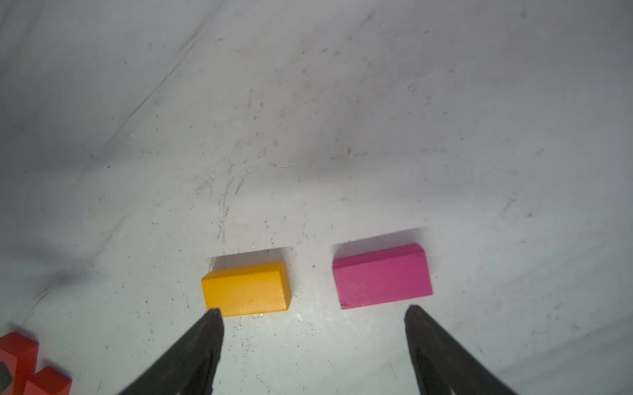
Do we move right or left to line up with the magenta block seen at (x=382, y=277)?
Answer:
Right!
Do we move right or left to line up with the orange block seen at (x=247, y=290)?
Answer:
Left!
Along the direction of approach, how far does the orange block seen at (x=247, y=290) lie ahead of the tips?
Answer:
Roughly 4.9 cm ahead of the tips.
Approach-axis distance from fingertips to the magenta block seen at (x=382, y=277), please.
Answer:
It's 4.5 cm.
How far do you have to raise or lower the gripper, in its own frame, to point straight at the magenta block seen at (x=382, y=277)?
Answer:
Go 2.3 cm down.
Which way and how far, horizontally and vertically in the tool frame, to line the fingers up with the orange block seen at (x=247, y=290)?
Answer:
You'd move 4.7 cm left and 4.0 cm down.
